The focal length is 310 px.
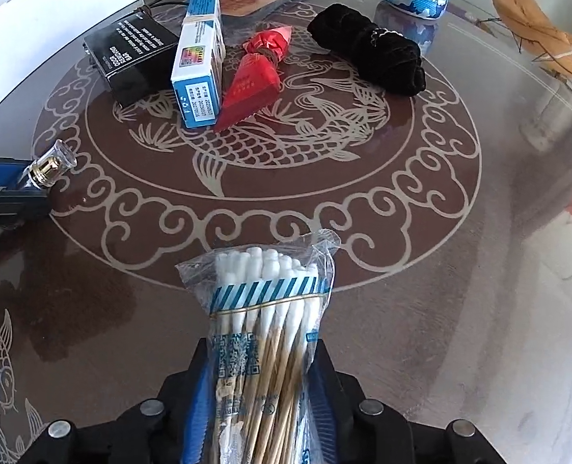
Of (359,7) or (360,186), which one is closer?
(360,186)

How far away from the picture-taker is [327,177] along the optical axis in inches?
6.97

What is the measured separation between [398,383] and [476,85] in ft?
0.953

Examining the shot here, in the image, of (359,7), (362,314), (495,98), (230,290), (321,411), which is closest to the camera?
(321,411)

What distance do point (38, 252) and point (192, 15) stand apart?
20.0 centimetres

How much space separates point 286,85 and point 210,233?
0.132 metres

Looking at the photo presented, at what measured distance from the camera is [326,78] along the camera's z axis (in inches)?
8.78

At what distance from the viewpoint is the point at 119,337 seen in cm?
12.9

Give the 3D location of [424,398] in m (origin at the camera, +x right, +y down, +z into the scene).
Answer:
(0.069, 0.077, 0.124)

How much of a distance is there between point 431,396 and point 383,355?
0.034 m

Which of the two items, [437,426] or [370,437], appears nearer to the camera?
[370,437]

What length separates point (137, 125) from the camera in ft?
0.630

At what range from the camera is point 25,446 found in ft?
0.303

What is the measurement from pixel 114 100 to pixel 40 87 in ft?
0.421

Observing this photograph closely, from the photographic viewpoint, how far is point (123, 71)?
0.175 metres

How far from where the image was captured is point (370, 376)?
0.422 ft

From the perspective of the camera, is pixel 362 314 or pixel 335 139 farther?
pixel 335 139

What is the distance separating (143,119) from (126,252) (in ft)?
0.341

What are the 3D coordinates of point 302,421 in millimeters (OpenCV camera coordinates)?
(7, 67, 96)

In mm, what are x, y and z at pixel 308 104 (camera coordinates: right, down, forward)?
(17, -90, 206)

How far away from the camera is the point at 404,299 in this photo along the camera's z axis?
147 mm

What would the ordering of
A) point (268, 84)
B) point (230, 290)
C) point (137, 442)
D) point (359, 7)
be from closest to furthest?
point (137, 442) → point (230, 290) → point (268, 84) → point (359, 7)

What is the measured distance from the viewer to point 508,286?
15.3 cm
